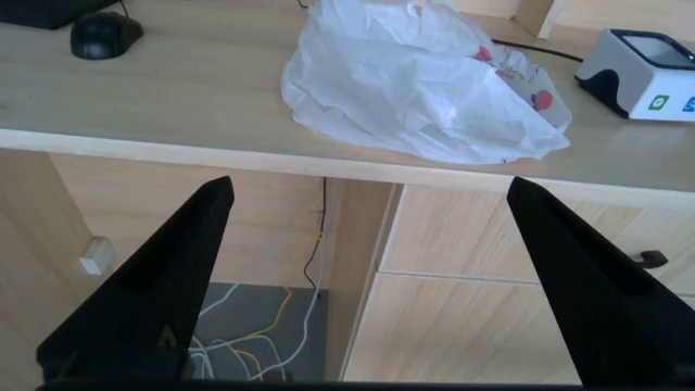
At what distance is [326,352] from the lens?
3.511ft

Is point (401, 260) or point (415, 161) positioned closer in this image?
point (415, 161)

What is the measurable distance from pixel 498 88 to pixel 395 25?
0.28 metres

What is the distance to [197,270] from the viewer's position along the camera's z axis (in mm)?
95

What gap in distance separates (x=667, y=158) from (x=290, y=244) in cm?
88.5

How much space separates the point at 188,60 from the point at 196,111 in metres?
0.12

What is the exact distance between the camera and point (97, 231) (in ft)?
3.38

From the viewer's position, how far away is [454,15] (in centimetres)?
46.9

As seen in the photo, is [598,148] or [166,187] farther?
[166,187]

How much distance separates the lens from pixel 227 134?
12.00 inches

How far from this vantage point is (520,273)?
404mm

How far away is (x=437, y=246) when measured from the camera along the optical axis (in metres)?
0.37

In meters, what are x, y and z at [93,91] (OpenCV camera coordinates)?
(-0.235, -0.104, 0.332)

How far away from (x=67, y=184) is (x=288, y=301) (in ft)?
2.28

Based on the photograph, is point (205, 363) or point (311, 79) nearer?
point (311, 79)

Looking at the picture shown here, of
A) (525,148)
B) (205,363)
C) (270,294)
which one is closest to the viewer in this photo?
(525,148)

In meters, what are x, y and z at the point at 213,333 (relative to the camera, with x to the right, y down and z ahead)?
(-0.408, 0.404, 1.103)

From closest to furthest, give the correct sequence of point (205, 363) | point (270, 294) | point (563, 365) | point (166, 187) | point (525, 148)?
point (525, 148) < point (563, 365) < point (166, 187) < point (205, 363) < point (270, 294)

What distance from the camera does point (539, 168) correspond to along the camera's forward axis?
31.8 cm

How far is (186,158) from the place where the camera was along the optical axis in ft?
0.95

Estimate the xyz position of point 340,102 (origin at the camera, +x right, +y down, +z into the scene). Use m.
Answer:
(-0.005, -0.087, 0.313)

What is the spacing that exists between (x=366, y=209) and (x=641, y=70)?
1.149 feet

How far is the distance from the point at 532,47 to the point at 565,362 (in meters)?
0.50
